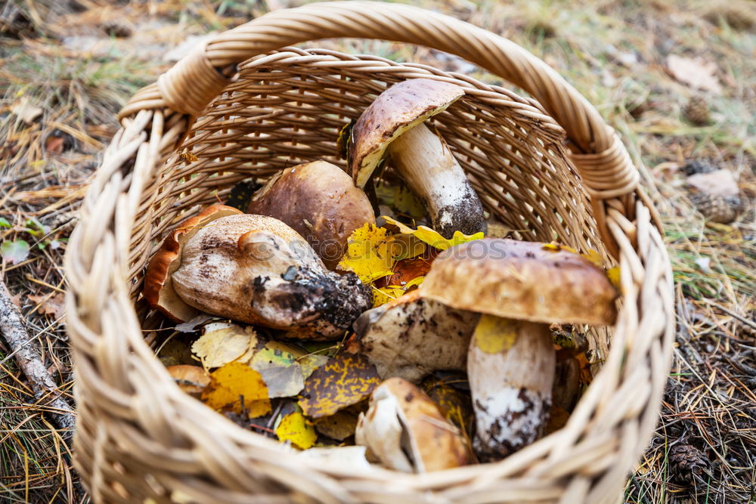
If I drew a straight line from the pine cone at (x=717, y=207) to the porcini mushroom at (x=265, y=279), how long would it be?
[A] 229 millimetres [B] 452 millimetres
[B] 452 millimetres
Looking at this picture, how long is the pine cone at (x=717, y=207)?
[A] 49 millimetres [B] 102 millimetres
[A] 49 millimetres
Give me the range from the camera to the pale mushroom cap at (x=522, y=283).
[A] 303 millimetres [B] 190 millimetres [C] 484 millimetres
[A] 303 millimetres
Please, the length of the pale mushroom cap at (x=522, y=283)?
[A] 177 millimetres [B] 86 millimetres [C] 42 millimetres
[B] 86 millimetres
